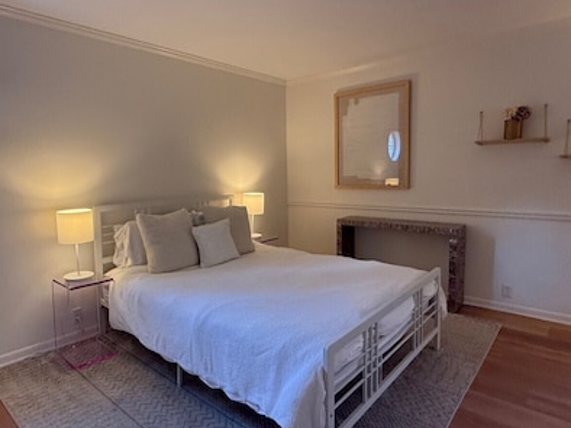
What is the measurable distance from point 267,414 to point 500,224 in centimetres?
304

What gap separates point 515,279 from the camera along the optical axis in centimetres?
385

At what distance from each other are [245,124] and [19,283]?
289 centimetres

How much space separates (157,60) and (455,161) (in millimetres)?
3117

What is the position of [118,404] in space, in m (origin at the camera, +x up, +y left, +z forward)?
(-1.17, 1.04, 2.29)

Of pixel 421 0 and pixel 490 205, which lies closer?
pixel 421 0

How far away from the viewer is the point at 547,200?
3637mm

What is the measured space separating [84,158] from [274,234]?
2.72 m

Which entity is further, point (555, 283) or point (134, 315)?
point (555, 283)

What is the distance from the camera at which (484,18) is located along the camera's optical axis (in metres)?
3.30

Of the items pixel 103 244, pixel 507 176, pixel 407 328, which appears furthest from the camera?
pixel 507 176

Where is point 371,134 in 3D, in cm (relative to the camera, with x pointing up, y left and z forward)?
(92, -96, 451)

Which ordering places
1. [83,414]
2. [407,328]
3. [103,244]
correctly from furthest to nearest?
1. [103,244]
2. [407,328]
3. [83,414]

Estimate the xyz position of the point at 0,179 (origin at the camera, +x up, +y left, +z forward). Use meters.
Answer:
(0.25, 2.06, 2.55)

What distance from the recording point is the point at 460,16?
3231 mm

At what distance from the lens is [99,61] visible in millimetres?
3077

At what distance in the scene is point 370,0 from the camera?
280 cm

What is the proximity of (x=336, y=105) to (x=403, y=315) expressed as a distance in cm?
296

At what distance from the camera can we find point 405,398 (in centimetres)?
246

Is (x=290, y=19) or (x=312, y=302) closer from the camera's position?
(x=312, y=302)

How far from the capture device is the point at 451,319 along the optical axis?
3.66 m

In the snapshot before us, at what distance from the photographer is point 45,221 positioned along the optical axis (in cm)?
284

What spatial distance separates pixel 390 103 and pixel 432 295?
2273mm
